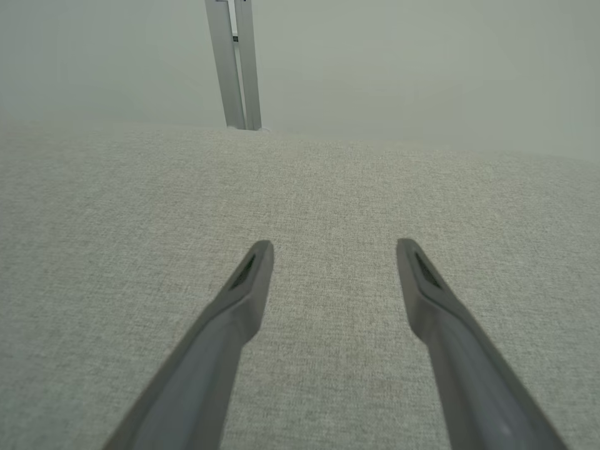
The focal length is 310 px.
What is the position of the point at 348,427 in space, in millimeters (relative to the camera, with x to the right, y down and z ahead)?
(20, 84, 126)

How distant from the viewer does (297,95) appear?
61.0 cm

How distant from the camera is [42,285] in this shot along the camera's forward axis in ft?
0.59

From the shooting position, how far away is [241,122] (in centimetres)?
66.6

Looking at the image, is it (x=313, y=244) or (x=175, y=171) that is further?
(x=175, y=171)

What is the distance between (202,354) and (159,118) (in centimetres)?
72.2

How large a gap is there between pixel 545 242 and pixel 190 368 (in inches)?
9.62

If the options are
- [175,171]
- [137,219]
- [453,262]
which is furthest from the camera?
[175,171]

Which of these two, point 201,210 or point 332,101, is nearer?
point 201,210

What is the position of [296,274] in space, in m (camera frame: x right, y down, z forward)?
(-0.002, 0.029, 0.185)

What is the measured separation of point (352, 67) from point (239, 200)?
44.5 centimetres

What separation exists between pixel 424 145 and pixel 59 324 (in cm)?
34.3

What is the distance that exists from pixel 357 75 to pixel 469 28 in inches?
7.80

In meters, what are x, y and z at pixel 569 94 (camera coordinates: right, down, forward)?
(0.498, -0.243, 0.523)

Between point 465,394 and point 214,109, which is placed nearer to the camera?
point 465,394

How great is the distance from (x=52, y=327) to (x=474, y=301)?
0.22 meters

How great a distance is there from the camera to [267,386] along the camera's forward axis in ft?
0.46

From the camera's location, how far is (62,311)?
16.7cm

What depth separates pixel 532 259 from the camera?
194 millimetres

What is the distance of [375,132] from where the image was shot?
627mm

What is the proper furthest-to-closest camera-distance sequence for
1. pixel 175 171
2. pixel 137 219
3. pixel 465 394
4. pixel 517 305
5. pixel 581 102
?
1. pixel 581 102
2. pixel 175 171
3. pixel 137 219
4. pixel 517 305
5. pixel 465 394

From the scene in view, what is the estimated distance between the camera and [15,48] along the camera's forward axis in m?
0.63

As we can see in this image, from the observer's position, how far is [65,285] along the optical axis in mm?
179
